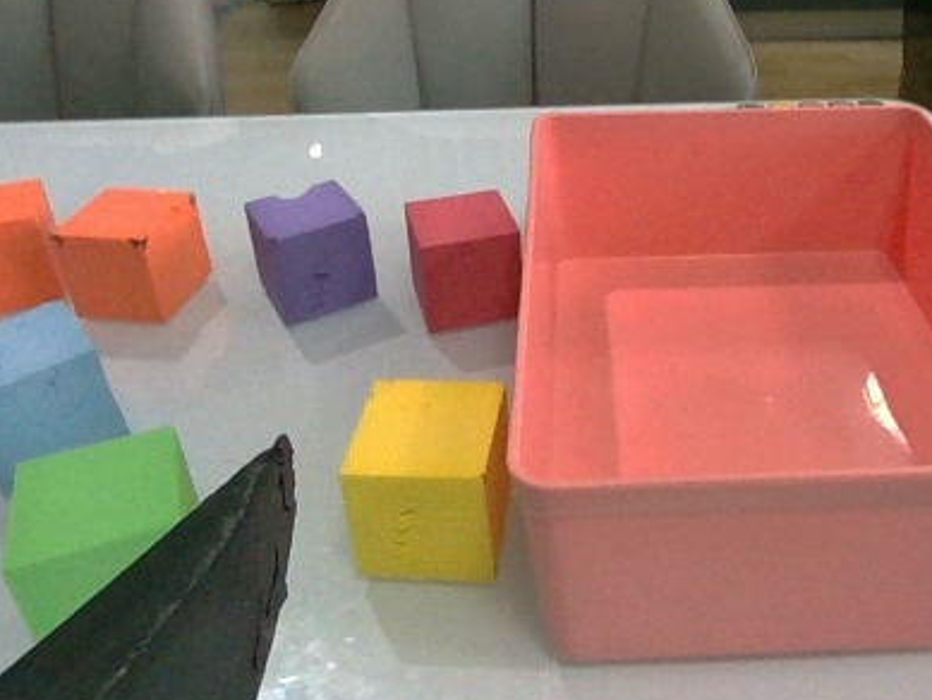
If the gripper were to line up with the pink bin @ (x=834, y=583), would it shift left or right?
Right
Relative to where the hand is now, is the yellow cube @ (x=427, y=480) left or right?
Left
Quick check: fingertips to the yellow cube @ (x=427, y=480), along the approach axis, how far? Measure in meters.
About 0.206 m
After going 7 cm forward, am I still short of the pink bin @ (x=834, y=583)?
Yep
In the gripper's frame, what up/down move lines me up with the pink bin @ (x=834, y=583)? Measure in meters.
0.212 m down
